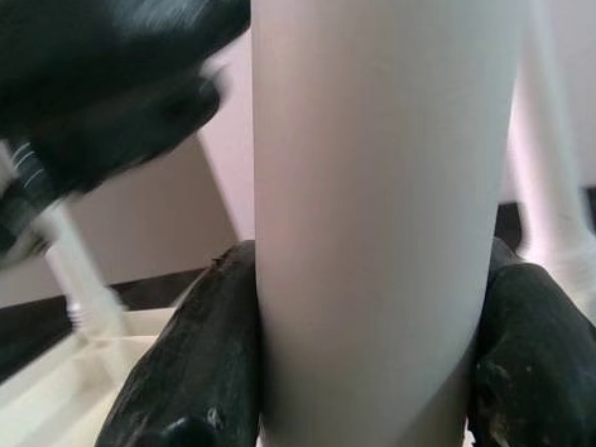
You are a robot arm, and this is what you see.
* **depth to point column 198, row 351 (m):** 0.063
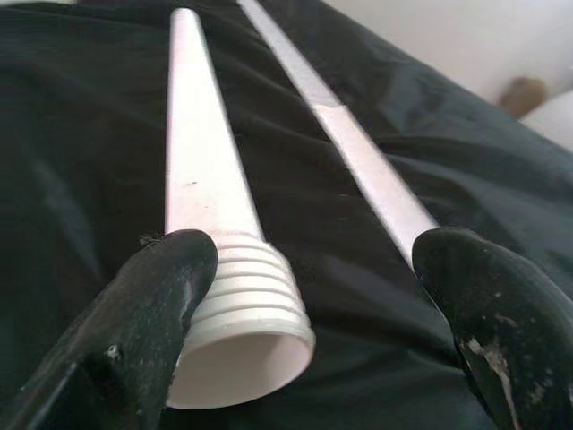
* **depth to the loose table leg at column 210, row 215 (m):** 0.126
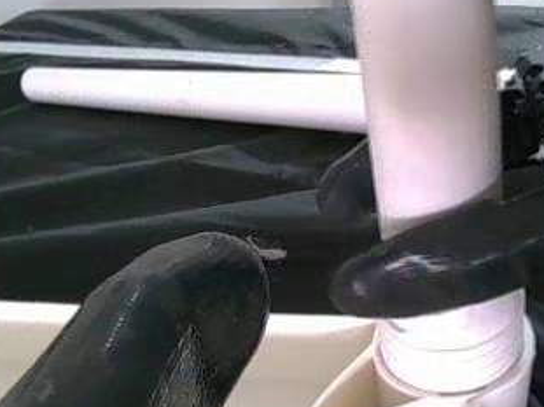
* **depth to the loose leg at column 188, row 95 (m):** 0.431
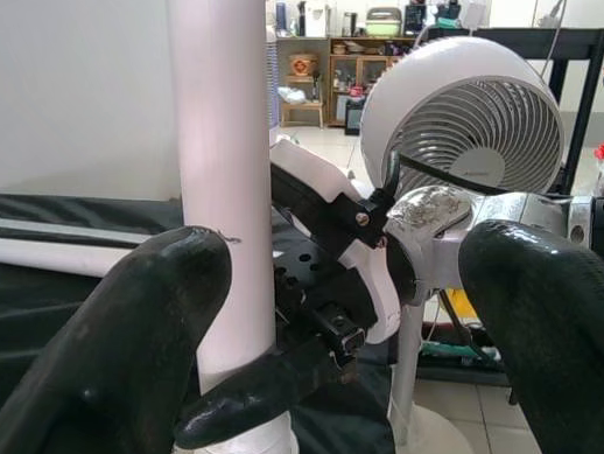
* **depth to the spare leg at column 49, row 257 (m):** 0.448
